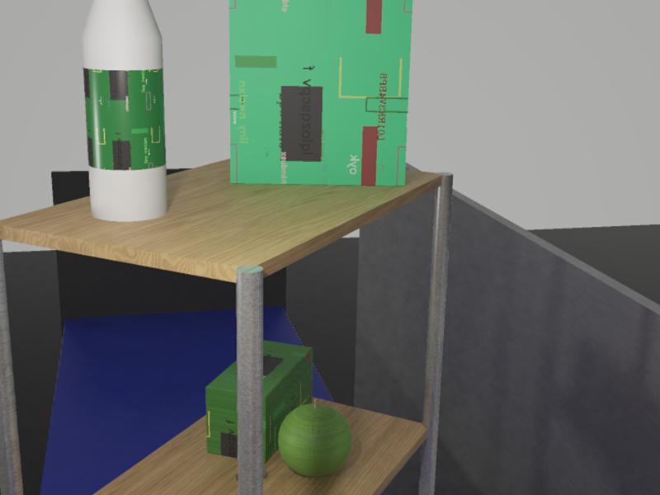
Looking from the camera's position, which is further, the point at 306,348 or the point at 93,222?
the point at 306,348

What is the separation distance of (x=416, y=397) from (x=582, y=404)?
0.703 meters

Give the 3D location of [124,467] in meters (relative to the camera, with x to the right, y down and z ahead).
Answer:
(-0.338, 0.363, 1.435)

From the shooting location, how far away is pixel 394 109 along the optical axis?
804mm

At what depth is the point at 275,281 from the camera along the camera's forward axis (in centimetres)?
218.8

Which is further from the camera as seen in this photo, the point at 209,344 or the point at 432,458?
the point at 209,344

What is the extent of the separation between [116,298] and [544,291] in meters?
1.185

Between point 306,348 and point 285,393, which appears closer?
point 285,393

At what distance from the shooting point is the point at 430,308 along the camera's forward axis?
0.926m

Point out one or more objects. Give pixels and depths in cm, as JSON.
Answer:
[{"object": "box", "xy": [278, 398], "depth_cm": 89.3}]

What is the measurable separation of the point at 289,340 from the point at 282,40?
126.7 cm

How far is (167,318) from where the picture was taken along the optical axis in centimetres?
210.8

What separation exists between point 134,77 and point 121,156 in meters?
0.060

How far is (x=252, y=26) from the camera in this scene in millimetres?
780

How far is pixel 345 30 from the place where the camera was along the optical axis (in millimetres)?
783

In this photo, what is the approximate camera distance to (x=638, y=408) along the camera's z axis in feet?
3.403

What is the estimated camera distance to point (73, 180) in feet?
6.576

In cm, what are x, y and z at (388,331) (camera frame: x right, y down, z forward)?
(13.6, 19.4, 201.1)
